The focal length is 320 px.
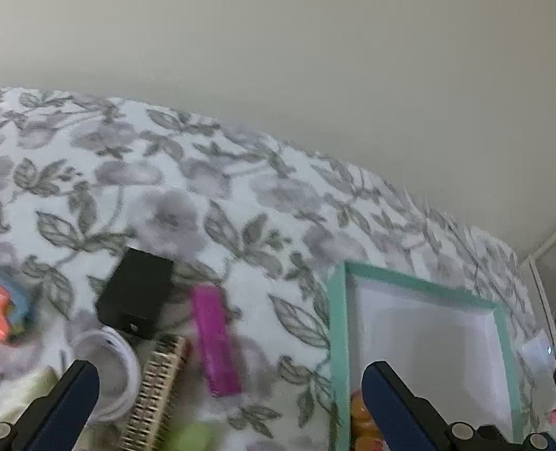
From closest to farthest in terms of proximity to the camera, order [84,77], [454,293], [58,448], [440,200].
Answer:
[58,448], [454,293], [84,77], [440,200]

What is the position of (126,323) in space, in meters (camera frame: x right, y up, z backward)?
(-0.092, -0.059, -0.175)

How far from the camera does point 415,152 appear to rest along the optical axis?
1.335 feet

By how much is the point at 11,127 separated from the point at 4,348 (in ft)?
0.936

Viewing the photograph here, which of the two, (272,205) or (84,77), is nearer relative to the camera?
(272,205)

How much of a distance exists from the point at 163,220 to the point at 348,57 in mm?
281

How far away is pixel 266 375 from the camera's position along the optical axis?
199mm

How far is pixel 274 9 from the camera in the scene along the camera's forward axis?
1.004 ft

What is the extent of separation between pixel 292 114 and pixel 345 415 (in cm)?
33.6

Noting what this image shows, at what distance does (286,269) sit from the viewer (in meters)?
0.266

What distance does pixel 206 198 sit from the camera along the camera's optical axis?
273 millimetres

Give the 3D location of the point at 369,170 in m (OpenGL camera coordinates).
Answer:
(0.126, 0.077, -0.426)

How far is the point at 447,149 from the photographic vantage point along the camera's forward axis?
39.8 centimetres

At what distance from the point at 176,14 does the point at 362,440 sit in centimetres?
43.7

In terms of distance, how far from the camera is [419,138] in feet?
1.290

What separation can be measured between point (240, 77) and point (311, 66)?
0.282 feet

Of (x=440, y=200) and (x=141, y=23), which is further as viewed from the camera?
(x=440, y=200)

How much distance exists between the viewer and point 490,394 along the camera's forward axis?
25.0cm

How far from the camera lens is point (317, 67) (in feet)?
1.145

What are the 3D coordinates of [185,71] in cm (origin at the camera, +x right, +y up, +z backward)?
(-10.6, 19.8, -35.7)

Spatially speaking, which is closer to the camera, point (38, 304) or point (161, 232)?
point (38, 304)

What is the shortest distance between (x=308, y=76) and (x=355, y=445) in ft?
1.204

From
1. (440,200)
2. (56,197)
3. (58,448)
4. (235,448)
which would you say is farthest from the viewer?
(440,200)
